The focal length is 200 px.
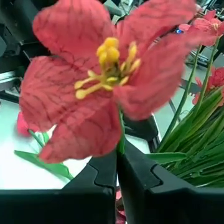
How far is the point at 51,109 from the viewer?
0.233 feet

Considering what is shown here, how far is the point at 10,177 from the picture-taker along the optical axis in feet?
0.919

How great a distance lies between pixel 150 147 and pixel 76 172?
0.196m

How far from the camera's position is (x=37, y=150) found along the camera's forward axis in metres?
0.330

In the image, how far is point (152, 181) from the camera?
0.208 ft

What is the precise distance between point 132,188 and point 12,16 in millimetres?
132

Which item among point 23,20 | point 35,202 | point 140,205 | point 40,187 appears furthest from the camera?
point 40,187

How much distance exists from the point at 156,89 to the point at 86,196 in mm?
44

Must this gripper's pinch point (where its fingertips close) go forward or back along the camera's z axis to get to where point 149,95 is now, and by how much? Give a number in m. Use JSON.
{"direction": "back", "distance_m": 0.042}

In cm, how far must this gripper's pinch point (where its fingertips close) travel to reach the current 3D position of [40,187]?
22.9

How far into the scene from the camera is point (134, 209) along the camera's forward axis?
72 mm

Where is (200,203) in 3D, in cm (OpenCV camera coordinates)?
(1.5, 1.6, 3.6)

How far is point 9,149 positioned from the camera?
311mm

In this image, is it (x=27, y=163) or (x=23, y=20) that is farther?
(x=27, y=163)

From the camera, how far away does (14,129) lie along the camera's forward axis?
1.119 ft

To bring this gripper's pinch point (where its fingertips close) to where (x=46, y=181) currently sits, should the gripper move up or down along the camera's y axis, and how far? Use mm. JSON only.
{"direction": "down", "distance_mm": 87}

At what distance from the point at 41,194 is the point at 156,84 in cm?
4.9

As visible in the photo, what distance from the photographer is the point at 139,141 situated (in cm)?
46.0

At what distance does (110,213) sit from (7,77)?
0.113m

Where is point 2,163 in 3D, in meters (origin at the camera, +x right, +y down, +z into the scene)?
(-0.165, 0.078, 0.289)

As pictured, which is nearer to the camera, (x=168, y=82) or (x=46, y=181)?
(x=168, y=82)

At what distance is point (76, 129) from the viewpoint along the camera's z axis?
0.228 ft

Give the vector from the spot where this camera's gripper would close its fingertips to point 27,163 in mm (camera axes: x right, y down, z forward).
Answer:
(-137, 62, 198)

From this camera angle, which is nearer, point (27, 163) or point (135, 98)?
point (135, 98)

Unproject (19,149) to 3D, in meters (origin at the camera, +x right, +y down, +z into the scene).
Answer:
(-0.152, 0.062, 0.318)

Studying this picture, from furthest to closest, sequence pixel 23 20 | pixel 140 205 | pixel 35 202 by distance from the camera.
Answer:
1. pixel 23 20
2. pixel 140 205
3. pixel 35 202

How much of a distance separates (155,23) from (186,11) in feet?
0.036
